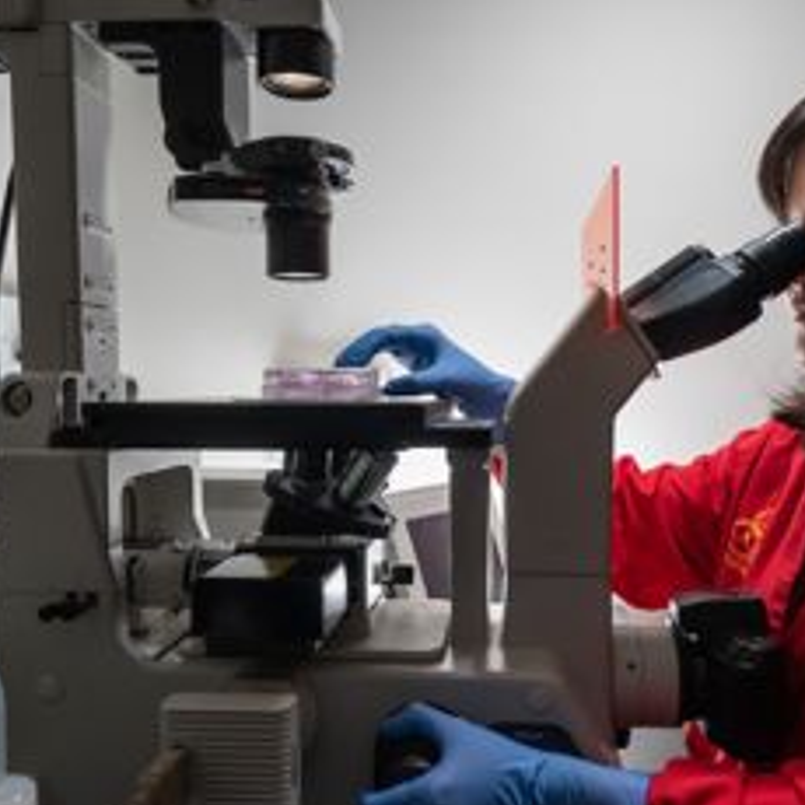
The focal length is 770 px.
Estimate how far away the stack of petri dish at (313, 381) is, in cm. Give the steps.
Edge pixels: (262, 382), (380, 384)
True size ≈ 9.1 cm
Apparent size = √((380 − 262)² + (384 − 382)²) = 118 px
Depth = focal length × true size / apparent size = 770 × 9.1 / 118 = 59.4 cm
